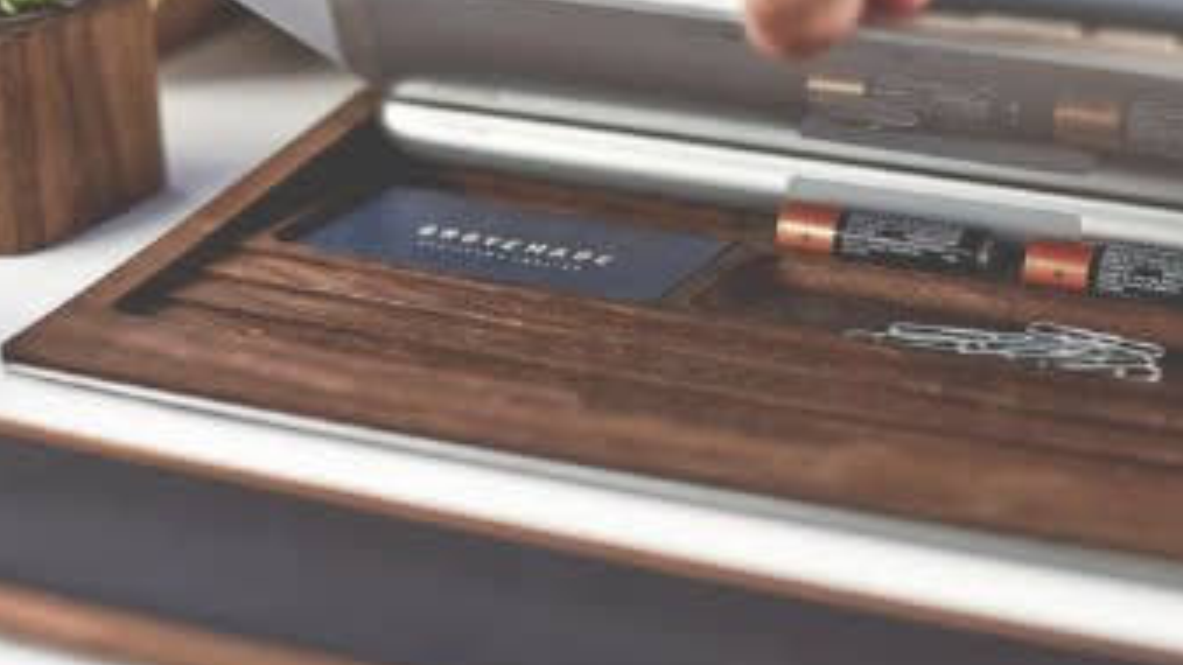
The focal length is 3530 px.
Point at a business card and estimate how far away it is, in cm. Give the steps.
Location: (519, 246)
Edges: (302, 236), (708, 264)
Size in the image = sqrt((708 - 302)^2 + (264 - 236)^2) = 407 px
Physical size ≈ 8.1 cm
Depth = focal length * physical size / size in the image = 3530 * 8.1 / 407 = 70.3 cm
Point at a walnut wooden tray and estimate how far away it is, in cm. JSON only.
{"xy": [845, 400], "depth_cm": 63.4}
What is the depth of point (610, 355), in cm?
65.3
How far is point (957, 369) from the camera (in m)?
0.646
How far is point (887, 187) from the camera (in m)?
0.705
